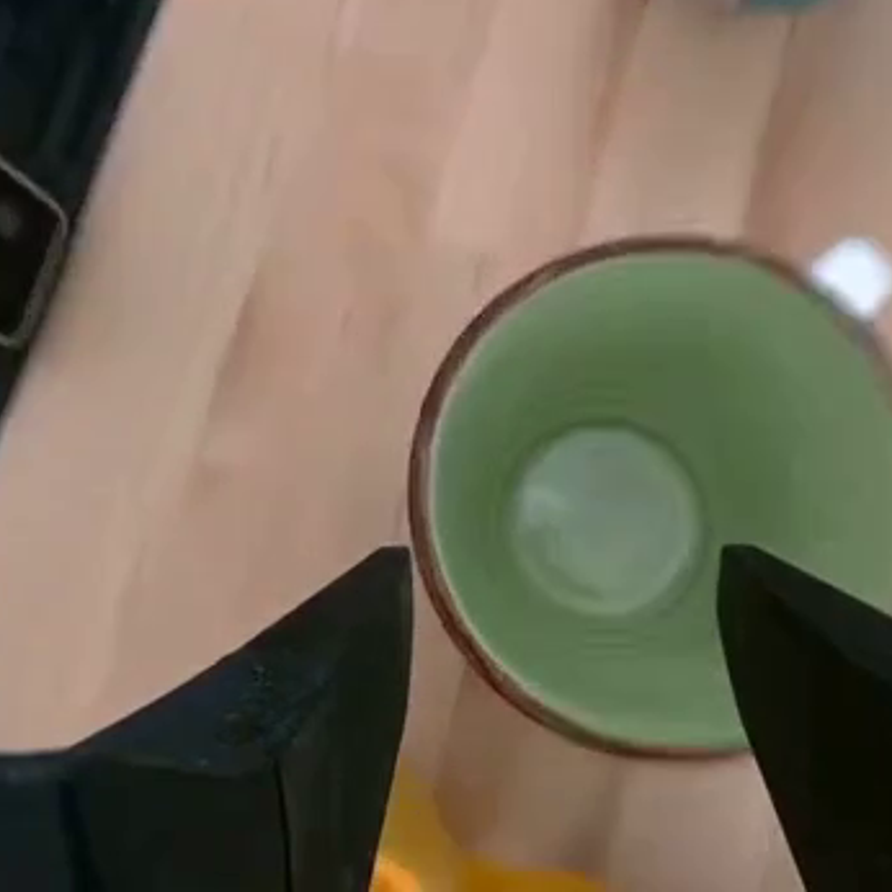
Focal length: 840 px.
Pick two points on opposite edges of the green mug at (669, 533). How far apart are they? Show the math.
Actual span ≈ 8.4 cm
Edge pixels: (669, 238), (669, 754)
Apparent span = 754 - 238 = 516 px
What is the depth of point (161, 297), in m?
0.247
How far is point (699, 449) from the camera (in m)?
0.223
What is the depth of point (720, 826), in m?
0.224
